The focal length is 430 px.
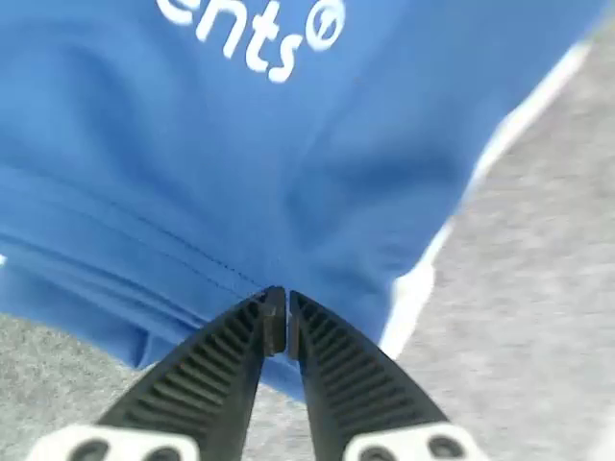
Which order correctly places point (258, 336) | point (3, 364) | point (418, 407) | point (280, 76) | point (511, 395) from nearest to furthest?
point (418, 407) → point (258, 336) → point (280, 76) → point (3, 364) → point (511, 395)

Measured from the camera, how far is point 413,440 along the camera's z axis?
7.5 cm

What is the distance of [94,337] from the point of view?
0.131 m

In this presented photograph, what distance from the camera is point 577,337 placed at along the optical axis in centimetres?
26.8

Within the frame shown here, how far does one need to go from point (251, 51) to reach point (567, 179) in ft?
0.592

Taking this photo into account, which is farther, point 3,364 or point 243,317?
point 3,364

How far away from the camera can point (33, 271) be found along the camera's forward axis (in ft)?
0.408

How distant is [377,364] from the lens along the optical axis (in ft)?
0.328

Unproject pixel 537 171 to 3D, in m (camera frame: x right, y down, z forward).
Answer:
(0.113, -0.030, 0.222)

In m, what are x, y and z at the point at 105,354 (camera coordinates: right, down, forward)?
(-0.096, 0.056, 0.198)

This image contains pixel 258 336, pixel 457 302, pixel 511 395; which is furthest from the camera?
pixel 511 395

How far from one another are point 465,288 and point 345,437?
174 millimetres

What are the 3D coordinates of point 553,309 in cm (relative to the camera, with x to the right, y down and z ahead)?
(13.9, 4.6, 25.6)

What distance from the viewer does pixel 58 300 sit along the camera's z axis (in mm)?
127

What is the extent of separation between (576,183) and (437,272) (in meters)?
0.087

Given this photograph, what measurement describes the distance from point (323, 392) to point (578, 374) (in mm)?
257

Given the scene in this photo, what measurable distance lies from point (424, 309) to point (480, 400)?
80 millimetres

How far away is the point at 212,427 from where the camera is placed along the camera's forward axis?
0.081 metres

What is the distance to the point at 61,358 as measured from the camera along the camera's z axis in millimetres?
194

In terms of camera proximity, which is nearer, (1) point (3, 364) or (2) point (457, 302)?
(1) point (3, 364)

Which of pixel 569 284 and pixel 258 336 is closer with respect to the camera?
pixel 258 336

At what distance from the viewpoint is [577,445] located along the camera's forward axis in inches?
11.87

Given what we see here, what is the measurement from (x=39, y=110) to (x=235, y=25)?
0.199 ft
